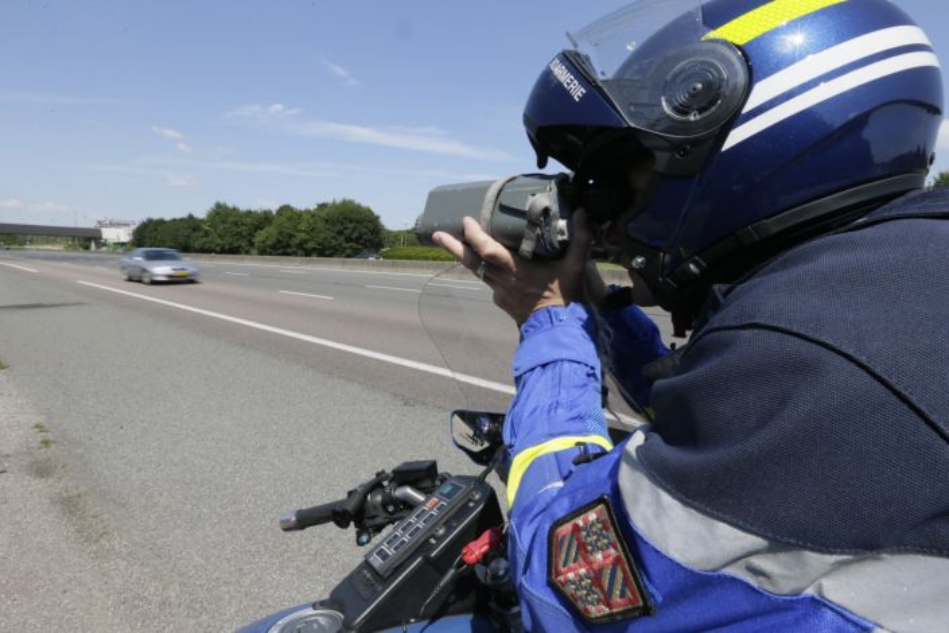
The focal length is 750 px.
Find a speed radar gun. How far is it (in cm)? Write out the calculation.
Pixel: (506, 212)
Edges: (424, 210), (570, 213)
Apparent size = sqrt((570 - 424)^2 + (213 - 210)^2) = 146 px
Physical size ≈ 18.5 cm
Distance from the camera = focal length * physical size / apparent size = 750 * 18.5 / 146 = 95.0 cm
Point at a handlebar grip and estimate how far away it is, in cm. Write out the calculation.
Pixel: (310, 516)
Edges: (280, 525), (339, 507)
Apparent size = sqrt((339 - 280)^2 + (525 - 507)^2) = 62 px
Physical size ≈ 8.6 cm
Distance from the camera = focal length * physical size / apparent size = 750 * 8.6 / 62 = 104.0 cm
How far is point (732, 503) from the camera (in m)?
0.61
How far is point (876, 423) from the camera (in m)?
0.57
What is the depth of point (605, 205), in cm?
96.5
